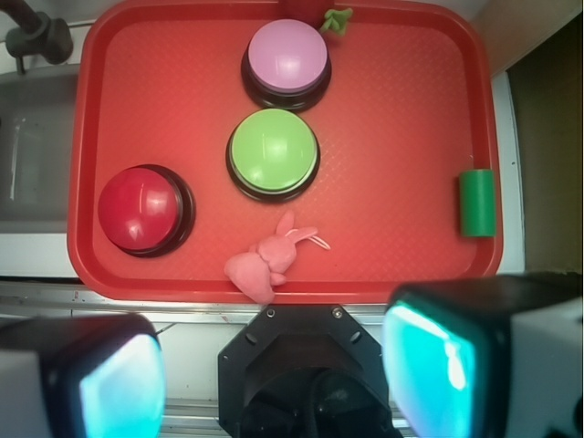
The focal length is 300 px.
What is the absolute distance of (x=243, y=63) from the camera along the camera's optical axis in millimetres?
286

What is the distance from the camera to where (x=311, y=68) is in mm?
267

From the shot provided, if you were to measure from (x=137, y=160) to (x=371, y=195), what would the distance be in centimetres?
23.0

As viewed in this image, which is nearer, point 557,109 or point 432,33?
point 557,109

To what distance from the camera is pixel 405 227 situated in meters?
0.29

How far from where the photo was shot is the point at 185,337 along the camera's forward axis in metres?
0.28

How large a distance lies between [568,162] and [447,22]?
185 mm

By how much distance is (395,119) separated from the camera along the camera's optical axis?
295 millimetres

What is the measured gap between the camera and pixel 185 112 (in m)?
0.29

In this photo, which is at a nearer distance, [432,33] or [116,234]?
[116,234]

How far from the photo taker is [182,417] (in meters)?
0.27

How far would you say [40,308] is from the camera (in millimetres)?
278

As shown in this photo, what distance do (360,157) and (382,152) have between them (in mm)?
22

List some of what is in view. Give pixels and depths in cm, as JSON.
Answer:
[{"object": "red button", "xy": [139, 208], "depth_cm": 24.5}]

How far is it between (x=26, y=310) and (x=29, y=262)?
4.8 cm

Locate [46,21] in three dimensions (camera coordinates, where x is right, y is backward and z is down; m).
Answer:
(-0.228, -0.264, -0.199)

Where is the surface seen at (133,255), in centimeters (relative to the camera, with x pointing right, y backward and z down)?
(-12.8, -26.4, 2.9)
